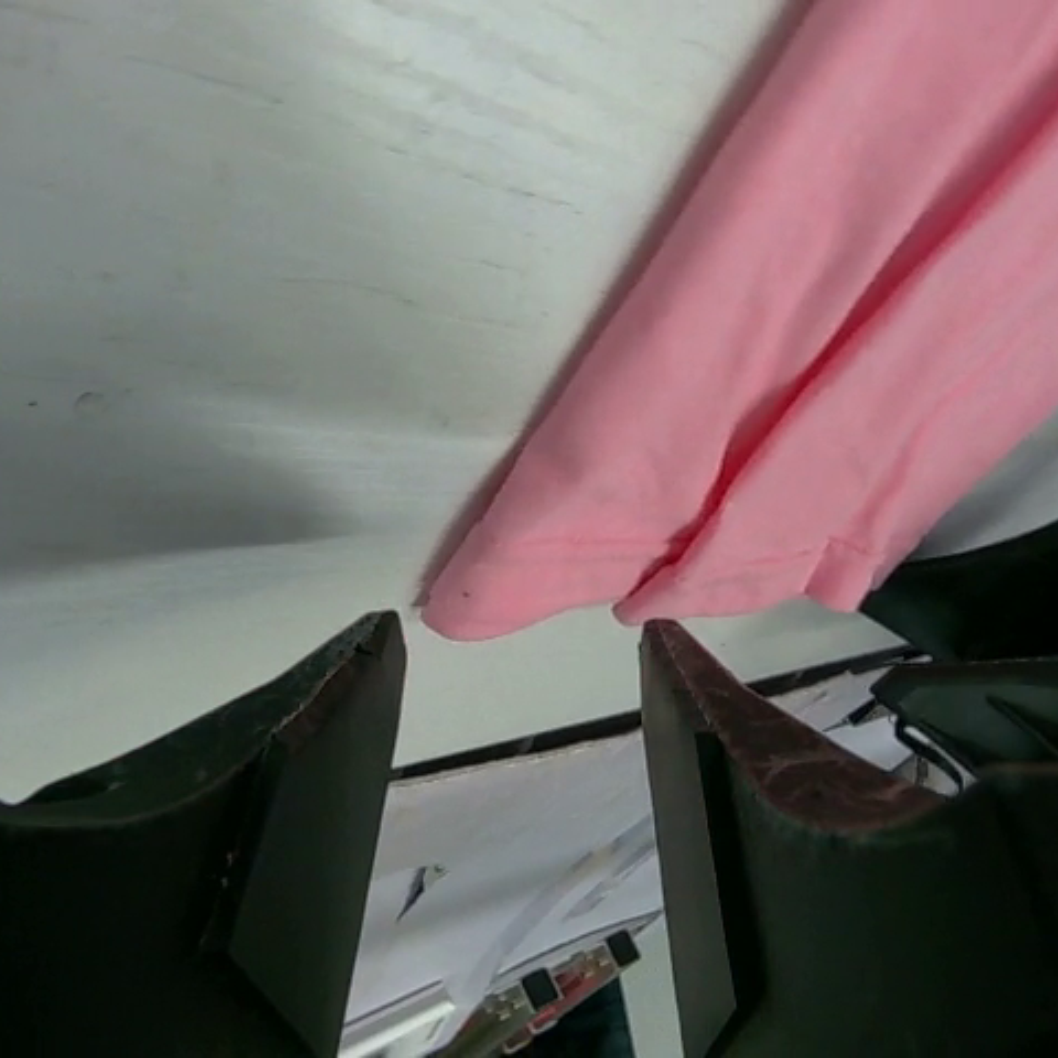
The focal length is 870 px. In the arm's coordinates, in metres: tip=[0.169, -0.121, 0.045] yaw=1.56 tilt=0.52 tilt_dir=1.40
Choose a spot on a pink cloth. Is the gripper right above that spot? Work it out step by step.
Pink cloth: pixel (959, 197)
Where the gripper would land: (439, 504)
Gap right in the image ≈ 0.110 m
Gap up in the image ≈ 0.034 m
Image right, in the arm's axes = (cos(yaw), sin(yaw)) = (cos(1.56), sin(1.56)) = (0.011, 1.000)
Image up, in the arm's axes = (-sin(yaw), cos(yaw)) = (-1.000, 0.011)
Move = gap right * image right + gap up * image up = 0.110 * (0.011, 1.000) + 0.034 * (-1.000, 0.011) = (-0.033, 0.110) m
New position = tip + move = (0.169, -0.121) + (-0.033, 0.110) = (0.136, -0.011) m
Distance to move = sqrt((-0.033)^2 + 0.110^2) = 0.115 m
Lined up (within 0.02 m)? 0.115 >= 0.02, so no
